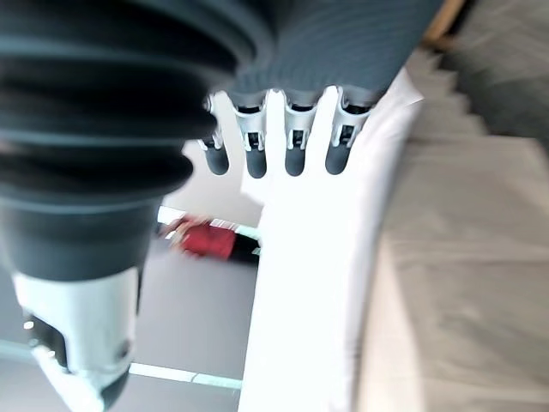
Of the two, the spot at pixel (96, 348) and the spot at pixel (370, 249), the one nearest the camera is the spot at pixel (96, 348).
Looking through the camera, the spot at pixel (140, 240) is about seven centimetres away.
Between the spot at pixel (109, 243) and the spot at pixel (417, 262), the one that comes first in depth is the spot at pixel (109, 243).
